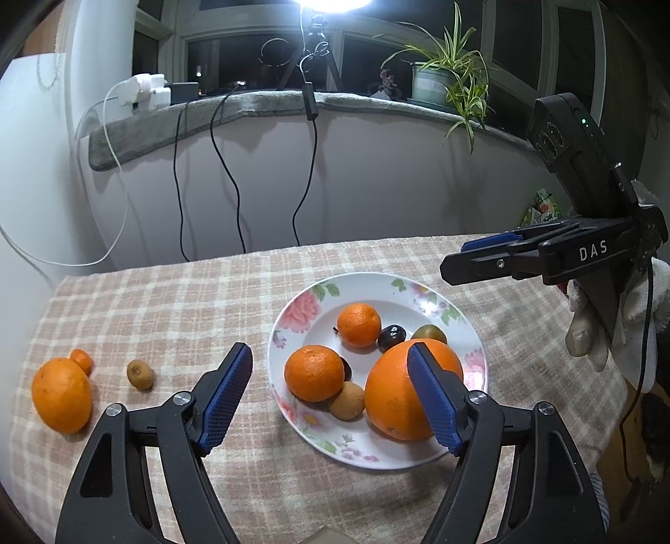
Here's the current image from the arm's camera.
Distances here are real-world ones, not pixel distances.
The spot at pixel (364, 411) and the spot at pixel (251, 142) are 42 cm apart.
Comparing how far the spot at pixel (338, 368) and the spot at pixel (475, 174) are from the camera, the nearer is the spot at pixel (338, 368).
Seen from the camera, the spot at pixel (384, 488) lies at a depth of 13 cm.
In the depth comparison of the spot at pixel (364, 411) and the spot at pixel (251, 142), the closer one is the spot at pixel (364, 411).
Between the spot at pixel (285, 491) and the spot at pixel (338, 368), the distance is 10 cm.
